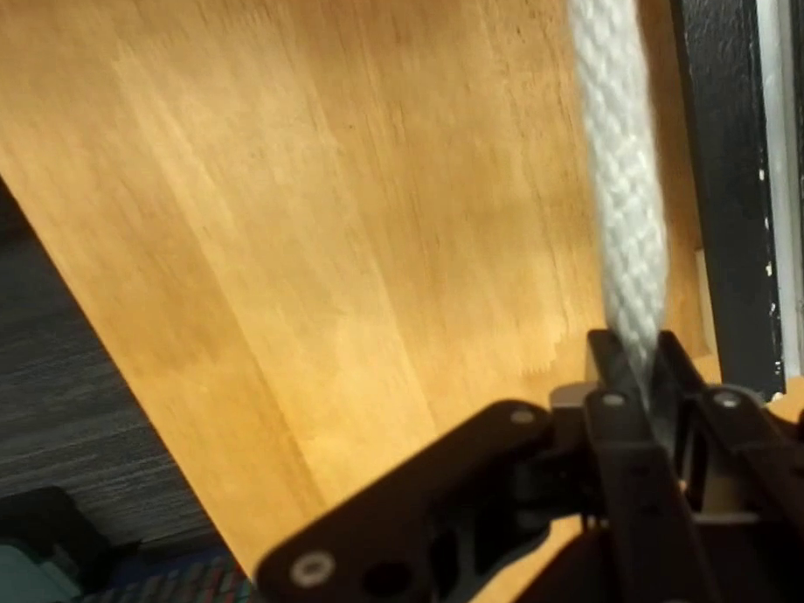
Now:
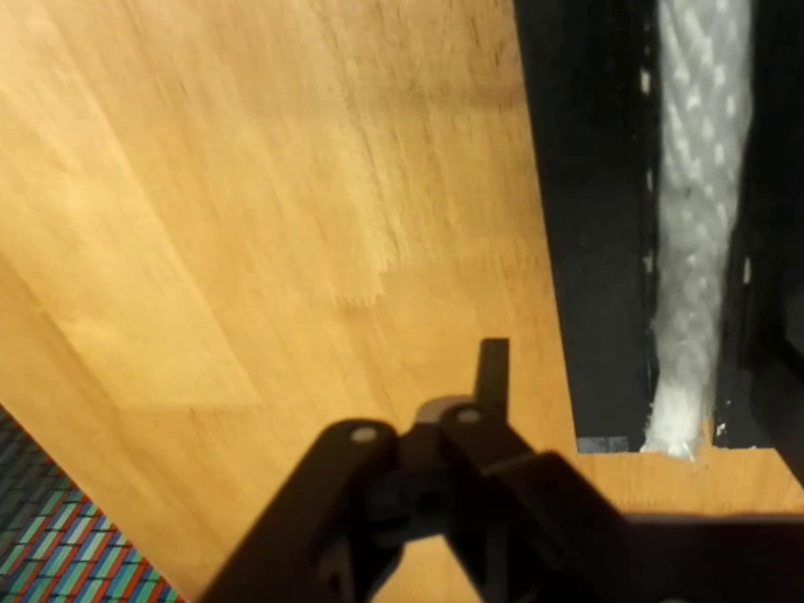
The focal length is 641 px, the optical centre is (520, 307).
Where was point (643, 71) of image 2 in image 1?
[761, 172]
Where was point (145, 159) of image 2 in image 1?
[401, 295]
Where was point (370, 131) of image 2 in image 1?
[555, 247]
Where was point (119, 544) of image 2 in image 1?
out of view
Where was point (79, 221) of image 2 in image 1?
[340, 351]
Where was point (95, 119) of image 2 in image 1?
[373, 273]
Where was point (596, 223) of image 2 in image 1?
[741, 254]
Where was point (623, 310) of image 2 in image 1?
[758, 303]
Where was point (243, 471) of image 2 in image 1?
hidden
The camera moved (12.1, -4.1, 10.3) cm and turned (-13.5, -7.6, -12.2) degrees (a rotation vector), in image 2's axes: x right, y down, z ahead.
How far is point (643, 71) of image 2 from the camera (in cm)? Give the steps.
Match in image 1: (761, 172)
Lens distortion: small
Without the rotation = (761, 172) rotated by (13.5, 7.6, 12.2) degrees = (931, 63)
Parallax in x = 931 − 643 = 288 px
Pixels from centre = 931 − 520 = 411 px
Depth = (focal length × move right − pixels from centre × move ahead) ÷ parallax = (641 × 12.1 − 411 × 10.3) ÷ 288 = (7756.1 − 4233.3) ÷ 288 = 3522.8 ÷ 288 = 12.2 cm
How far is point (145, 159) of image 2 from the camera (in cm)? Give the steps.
Match in image 1: (401, 295)
Lens distortion: small
Without the rotation = (401, 295) rotated by (13.5, 7.6, 12.2) degrees = (506, 126)
Parallax in x = 506 − 145 = 361 px
Pixels from centre = 506 − 520 = -14 px
Depth = (focal length × move right − pixels from centre × move ahead) ÷ parallax = (641 × 12.1 − (-14) × 10.3) ÷ 361 = (7756.1 − (-144.2)) ÷ 361 = 7900.3 ÷ 361 = 21.9 cm
